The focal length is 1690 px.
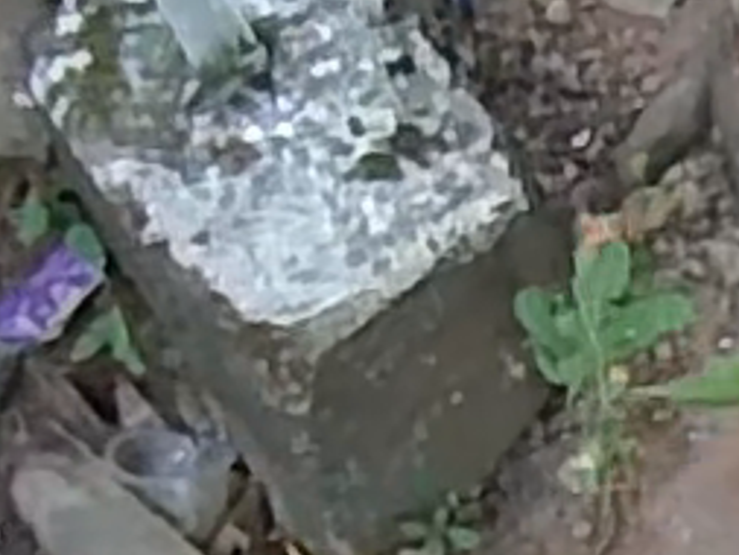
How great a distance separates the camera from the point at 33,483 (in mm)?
1234

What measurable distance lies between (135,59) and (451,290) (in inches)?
9.58

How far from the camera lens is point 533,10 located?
4.239 feet

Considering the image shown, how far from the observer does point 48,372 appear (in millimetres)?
1285

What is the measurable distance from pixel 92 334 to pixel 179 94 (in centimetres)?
30.3

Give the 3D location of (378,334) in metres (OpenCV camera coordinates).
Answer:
(0.005, 0.032, 0.953)

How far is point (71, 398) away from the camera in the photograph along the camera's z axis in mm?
1281

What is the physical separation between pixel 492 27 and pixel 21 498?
48.4 centimetres

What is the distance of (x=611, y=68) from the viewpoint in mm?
1256

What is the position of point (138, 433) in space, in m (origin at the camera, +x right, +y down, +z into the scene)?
(-0.167, 0.115, 1.277)

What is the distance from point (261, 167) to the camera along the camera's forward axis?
98.8 centimetres

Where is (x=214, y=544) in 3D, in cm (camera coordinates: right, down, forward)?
(-10.7, 18.7, 120.3)

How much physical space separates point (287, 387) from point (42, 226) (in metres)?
0.39

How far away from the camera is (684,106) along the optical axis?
3.933ft

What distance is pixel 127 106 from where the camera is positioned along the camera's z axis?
1028 millimetres

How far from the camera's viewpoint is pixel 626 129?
4.028 feet

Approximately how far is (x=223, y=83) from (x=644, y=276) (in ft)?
1.13
